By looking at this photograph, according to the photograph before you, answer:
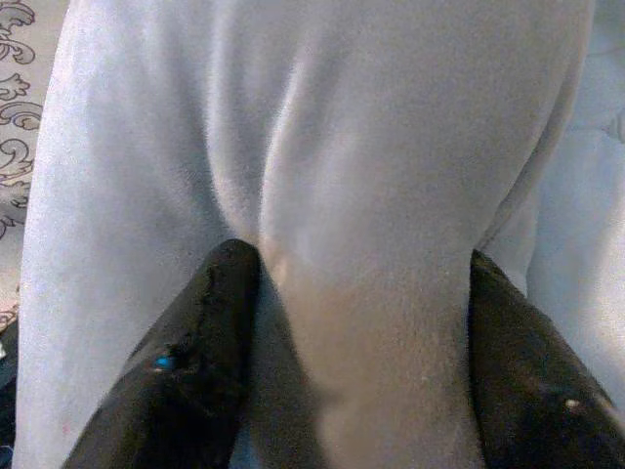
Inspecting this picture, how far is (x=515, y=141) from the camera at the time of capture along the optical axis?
3.19 inches

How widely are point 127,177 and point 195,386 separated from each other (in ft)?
0.22

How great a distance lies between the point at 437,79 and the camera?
75mm

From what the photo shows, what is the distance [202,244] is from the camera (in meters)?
0.10

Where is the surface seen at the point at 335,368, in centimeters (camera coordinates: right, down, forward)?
(0.5, 2.6, 7.6)

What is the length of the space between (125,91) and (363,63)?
6.8cm

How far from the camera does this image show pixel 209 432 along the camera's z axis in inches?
2.56

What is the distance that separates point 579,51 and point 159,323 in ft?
0.34

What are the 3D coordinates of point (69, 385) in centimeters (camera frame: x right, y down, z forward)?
(-5.9, 3.8, 9.7)

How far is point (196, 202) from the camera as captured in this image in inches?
3.98

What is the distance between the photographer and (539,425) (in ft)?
0.20

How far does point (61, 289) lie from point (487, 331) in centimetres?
10.4

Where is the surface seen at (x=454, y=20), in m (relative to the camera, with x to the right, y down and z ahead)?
(0.027, -0.040, 0.074)

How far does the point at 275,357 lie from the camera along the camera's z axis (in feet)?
0.26

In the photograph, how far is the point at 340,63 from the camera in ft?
0.26

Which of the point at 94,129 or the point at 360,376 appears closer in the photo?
the point at 360,376

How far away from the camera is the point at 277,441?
0.254ft

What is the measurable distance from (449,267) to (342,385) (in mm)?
30

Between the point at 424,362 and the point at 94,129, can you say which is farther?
the point at 94,129

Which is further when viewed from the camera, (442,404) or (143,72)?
(143,72)
